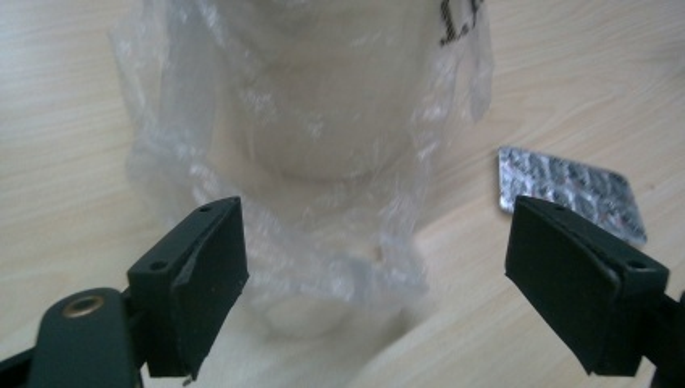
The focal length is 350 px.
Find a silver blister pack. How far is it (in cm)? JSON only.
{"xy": [569, 189], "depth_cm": 21.3}
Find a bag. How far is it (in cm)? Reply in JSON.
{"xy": [323, 201], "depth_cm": 20.0}
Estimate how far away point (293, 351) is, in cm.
15.2
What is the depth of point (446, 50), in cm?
15.1
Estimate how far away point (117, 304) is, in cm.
6.0
